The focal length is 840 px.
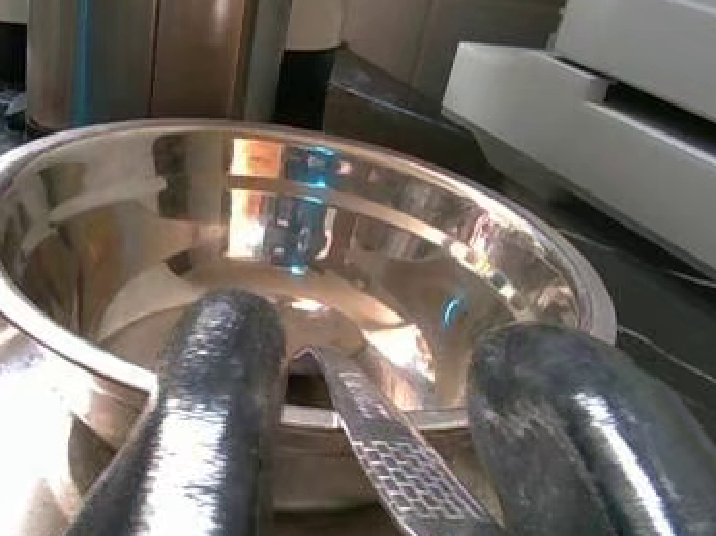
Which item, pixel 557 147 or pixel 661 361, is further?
pixel 557 147

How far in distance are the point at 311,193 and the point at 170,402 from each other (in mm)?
169

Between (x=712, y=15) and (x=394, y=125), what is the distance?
167 mm

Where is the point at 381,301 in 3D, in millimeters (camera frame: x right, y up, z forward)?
(6, -9, 231)

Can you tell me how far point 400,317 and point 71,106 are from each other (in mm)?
187

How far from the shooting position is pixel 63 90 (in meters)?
0.333

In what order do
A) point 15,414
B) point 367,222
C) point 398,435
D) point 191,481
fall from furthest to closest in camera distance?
point 367,222
point 15,414
point 398,435
point 191,481

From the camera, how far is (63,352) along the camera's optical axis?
5.42 inches

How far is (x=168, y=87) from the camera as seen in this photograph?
1.118 ft

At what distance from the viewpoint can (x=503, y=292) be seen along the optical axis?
0.215 metres

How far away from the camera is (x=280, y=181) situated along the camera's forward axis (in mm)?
234

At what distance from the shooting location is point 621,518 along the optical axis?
0.213 ft

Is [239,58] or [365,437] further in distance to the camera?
[239,58]

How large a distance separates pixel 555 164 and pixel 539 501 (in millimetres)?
463

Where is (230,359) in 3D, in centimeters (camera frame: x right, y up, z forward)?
(-1.3, -0.9, 8.0)

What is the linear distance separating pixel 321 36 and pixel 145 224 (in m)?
0.278

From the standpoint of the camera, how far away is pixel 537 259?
21.2cm

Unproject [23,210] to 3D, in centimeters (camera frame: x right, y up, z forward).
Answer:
(-7.8, 1.4, 18.7)

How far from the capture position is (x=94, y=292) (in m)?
0.204

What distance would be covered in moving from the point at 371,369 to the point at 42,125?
20.7 centimetres

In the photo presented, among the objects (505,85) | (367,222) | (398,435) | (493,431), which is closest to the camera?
(493,431)

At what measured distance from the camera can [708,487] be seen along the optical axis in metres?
0.065

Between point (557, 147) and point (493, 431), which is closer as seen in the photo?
point (493, 431)
